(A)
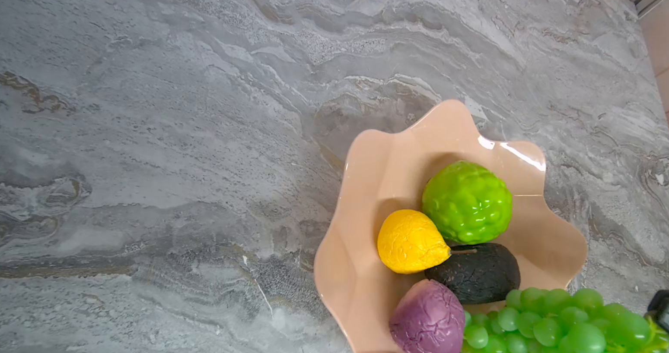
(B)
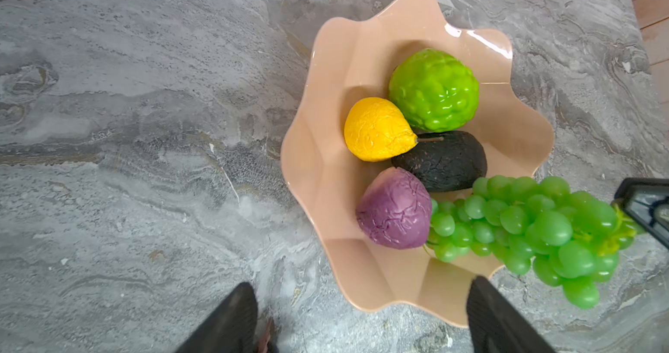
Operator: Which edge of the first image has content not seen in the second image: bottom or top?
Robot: Top.
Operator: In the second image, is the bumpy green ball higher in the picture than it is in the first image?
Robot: Yes.
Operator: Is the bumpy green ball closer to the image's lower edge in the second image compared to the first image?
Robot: No.
